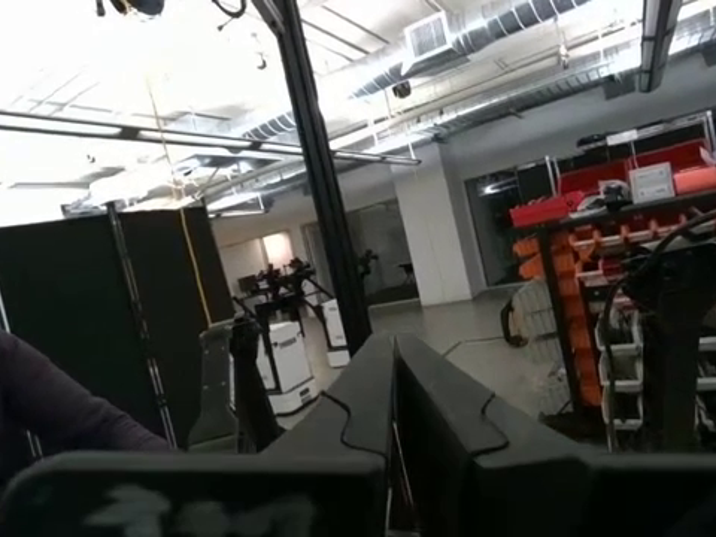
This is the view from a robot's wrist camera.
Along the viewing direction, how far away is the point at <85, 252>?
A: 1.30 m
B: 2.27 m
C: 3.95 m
B: 2.27 m
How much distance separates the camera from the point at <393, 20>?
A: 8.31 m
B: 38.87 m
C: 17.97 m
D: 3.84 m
D: 3.84 m
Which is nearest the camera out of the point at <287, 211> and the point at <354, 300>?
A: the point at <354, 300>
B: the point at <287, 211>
A: the point at <354, 300>
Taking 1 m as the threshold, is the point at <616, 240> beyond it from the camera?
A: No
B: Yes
B: Yes
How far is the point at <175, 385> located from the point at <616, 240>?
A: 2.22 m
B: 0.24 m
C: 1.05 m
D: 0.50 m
A: 2.22 m
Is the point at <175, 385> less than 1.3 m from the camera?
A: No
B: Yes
A: No
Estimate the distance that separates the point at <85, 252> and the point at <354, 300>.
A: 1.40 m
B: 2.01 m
B: 2.01 m
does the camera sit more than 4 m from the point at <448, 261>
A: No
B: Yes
B: Yes
